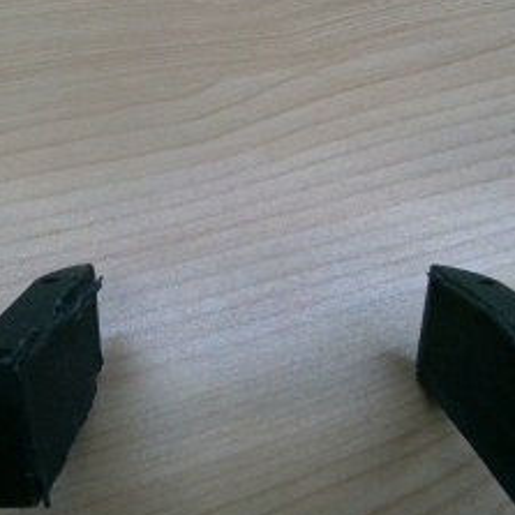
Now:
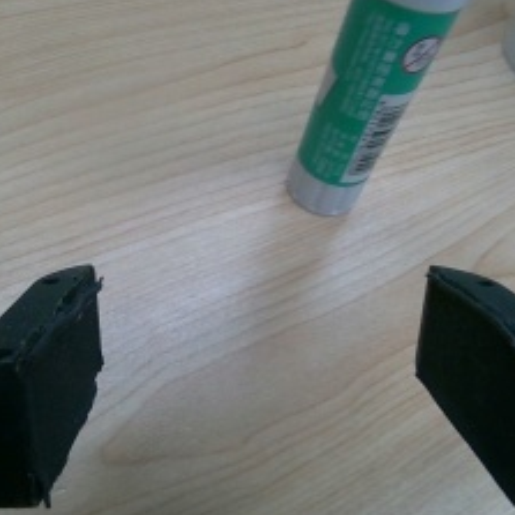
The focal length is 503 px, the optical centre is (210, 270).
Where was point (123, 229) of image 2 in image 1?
[453, 240]
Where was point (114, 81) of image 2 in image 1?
[415, 49]
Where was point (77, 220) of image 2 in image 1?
[394, 222]
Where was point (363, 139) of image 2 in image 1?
out of view
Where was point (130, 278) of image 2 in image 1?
hidden
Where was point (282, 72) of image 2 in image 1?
out of view
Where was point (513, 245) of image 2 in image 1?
out of view
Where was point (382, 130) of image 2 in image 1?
out of view
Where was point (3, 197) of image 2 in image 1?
[303, 185]
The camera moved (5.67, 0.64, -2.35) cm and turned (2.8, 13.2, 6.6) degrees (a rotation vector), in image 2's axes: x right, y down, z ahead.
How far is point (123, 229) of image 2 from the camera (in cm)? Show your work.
Same point in image 1: (453, 240)
Lens distortion: small
Corrected for the turn = (453, 240) rotated by (-2.8, -13.2, -6.6) degrees = (319, 247)
Shift in x = 319 - 123 = 196 px
Pixels from centre = 319 - 210 = 109 px
Depth = (focal length * move right - pixels from centre * move ahead) / shift = (503 * 5.67 - 109 * (-2.35)) / 196 = (2852.01 - (-256.15)) / 196 = 3108.16 / 196 = 15.9 cm
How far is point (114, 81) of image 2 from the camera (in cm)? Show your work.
Same point in image 1: (415, 49)
Lens distortion: small
Corrected for the turn = (415, 49) rotated by (-2.8, -13.2, -6.6) degrees = (264, 75)
Shift in x = 264 - 114 = 150 px
Pixels from centre = 264 - 210 = 54 px
Depth = (focal length * move right - pixels from centre * move ahead) / shift = (503 * 5.67 - 54 * (-2.35)) / 150 = (2852.01 - (-126.9)) / 150 = 2978.91 / 150 = 19.9 cm
